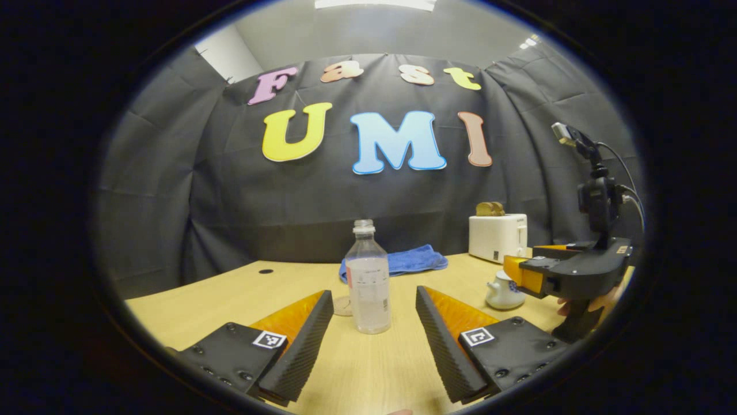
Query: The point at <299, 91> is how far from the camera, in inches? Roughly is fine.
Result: 29 in
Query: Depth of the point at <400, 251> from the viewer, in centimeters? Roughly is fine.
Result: 70 cm
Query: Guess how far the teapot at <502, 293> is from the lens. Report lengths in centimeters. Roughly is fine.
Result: 23 cm
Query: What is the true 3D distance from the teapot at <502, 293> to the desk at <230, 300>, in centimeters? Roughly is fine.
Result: 61 cm
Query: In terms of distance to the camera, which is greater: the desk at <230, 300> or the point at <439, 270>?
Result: the point at <439, 270>
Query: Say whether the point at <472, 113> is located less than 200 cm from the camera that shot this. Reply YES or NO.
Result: YES
